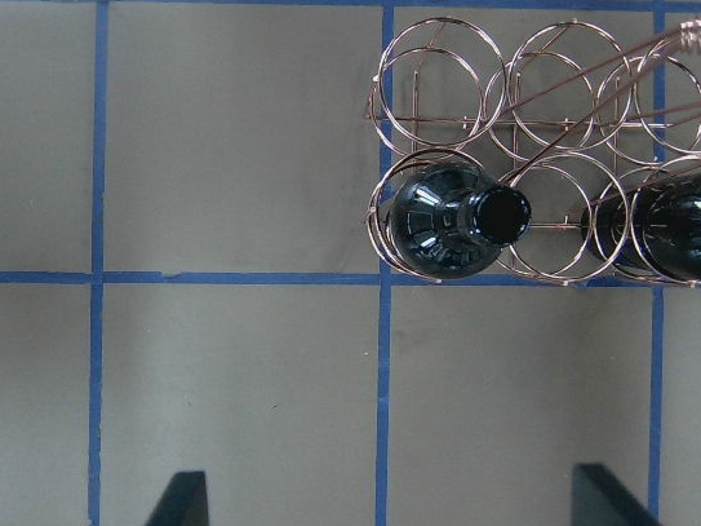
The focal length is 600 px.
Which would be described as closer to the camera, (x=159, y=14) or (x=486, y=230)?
(x=486, y=230)

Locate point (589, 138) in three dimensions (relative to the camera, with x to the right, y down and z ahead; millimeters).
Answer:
(205, -107, 513)

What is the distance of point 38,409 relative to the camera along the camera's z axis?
50.2 centimetres

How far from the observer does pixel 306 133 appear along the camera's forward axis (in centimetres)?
50.6

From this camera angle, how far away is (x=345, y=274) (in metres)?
0.509

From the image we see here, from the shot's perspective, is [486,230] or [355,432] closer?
[486,230]

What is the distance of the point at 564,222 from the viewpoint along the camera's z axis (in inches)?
20.17

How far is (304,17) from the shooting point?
1.652ft

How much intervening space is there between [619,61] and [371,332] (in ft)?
1.034

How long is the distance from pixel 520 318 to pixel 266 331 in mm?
218

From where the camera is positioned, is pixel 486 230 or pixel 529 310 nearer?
pixel 486 230

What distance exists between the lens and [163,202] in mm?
503

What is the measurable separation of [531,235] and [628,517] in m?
0.413

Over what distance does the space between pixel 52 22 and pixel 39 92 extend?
6.0 centimetres

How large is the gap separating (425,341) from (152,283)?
0.237m

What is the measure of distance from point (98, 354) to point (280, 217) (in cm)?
19.2

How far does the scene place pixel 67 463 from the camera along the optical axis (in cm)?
50.4

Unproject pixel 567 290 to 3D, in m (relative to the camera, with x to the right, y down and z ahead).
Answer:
(0.187, 0.023, 0.515)

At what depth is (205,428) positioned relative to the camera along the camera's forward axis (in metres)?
0.507

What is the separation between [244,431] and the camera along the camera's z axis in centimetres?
50.8

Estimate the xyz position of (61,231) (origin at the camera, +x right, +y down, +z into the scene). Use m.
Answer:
(-0.244, -0.026, 0.500)
